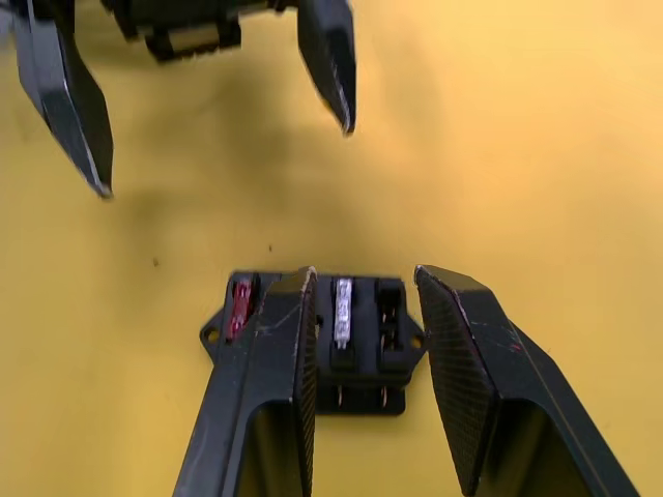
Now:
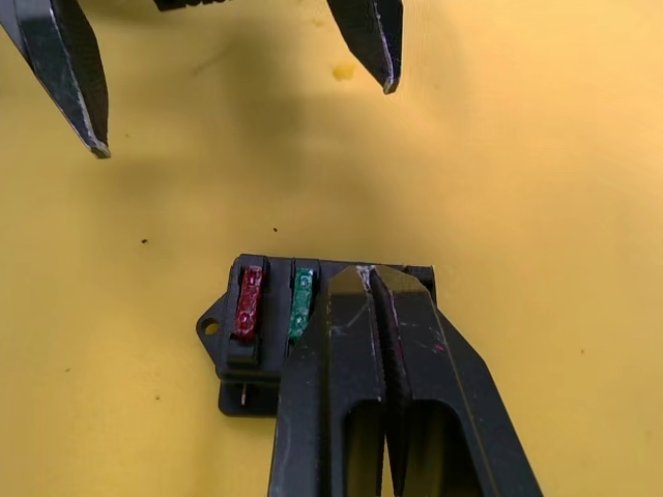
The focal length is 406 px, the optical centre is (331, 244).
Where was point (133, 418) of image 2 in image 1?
[146, 416]
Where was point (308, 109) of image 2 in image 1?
[295, 140]
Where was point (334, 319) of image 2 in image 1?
on the gripper
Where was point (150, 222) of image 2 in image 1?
[158, 246]
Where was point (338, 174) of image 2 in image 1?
[322, 198]
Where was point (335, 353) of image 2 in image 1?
on the gripper
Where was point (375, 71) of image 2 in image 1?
[338, 115]
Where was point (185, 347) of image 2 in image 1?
[190, 354]
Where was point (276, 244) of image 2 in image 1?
[268, 262]
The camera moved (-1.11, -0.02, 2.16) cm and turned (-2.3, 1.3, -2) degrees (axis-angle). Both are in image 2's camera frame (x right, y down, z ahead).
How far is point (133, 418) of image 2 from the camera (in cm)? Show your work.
Match in image 1: (146, 416)
Lens distortion: small
Corrected for the turn = (146, 416) rotated by (2.3, -1.3, 2) degrees = (132, 392)
Parallax in y = 392 − 418 = -26 px
Pixels from centre = 392 − 244 = 148 px
Depth = (focal length × move down − pixels from centre × move ahead) ÷ parallax = (406 × (-0.02) − 148 × 2.16) ÷ (-26) = (-8.12 − 319.68) ÷ (-26) = -327.8 ÷ (-26) = 12.6 cm
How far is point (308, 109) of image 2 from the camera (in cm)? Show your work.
Match in image 1: (295, 140)
Lens distortion: small
Corrected for the turn = (295, 140) rotated by (2.3, -1.3, 2) degrees = (289, 121)
Parallax in x = 289 − 308 = -19 px
Pixels from centre = 289 − 331 = -42 px
Depth = (focal length × move right − pixels from centre × move ahead) ÷ parallax = (406 × (-1.11) − (-42) × 2.16) ÷ (-19) = (-450.66 − (-90.72)) ÷ (-19) = -359.94 ÷ (-19) = 18.9 cm
